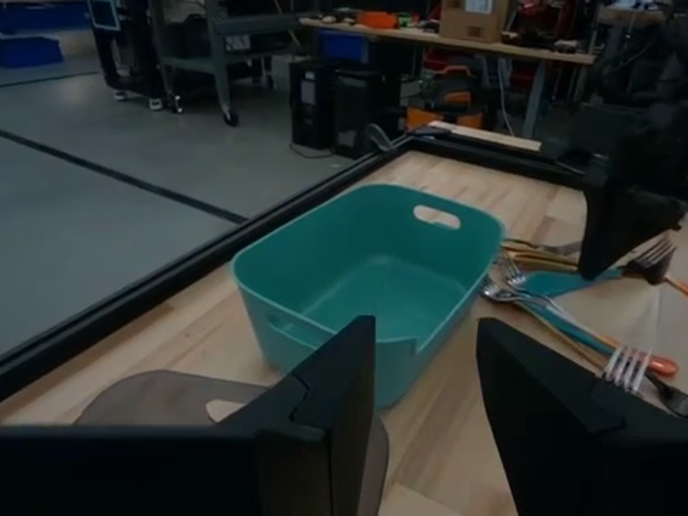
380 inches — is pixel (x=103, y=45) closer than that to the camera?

yes

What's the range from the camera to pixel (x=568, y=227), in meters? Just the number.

0.549

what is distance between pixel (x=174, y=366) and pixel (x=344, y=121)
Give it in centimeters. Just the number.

291.1

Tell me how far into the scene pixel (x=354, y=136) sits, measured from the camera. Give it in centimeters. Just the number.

308.7

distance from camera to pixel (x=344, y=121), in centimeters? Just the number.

309.1

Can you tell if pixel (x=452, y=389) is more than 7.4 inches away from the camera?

yes

